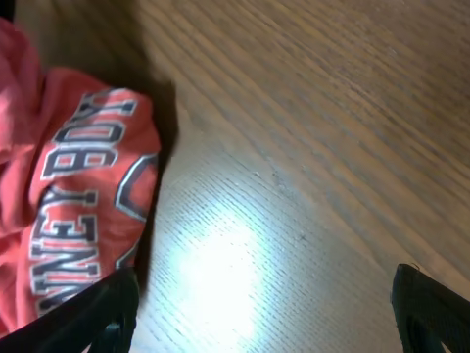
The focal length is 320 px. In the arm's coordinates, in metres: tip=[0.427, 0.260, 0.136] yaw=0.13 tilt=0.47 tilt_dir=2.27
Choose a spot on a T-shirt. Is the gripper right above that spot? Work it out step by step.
T-shirt: pixel (55, 137)
Spot straight below the gripper: (315, 215)
Error right in the image ~ -0.183 m
Error up in the image ~ 0.056 m
Image right, in the arm's axes = (cos(yaw), sin(yaw)) = (cos(0.13), sin(0.13)) = (0.992, 0.130)
Image up, in the arm's axes = (-sin(yaw), cos(yaw)) = (-0.130, 0.992)
Move = error right * image right + error up * image up = -0.183 * (0.992, 0.130) + 0.056 * (-0.130, 0.992) = (-0.189, 0.032) m
Target = tip + move = (0.427, 0.260) + (-0.189, 0.032) = (0.238, 0.292) m
Distance to move = sqrt((-0.189)**2 + 0.032**2) = 0.192 m
Lined up (within 0.02 m)? 0.192 >= 0.02, so no
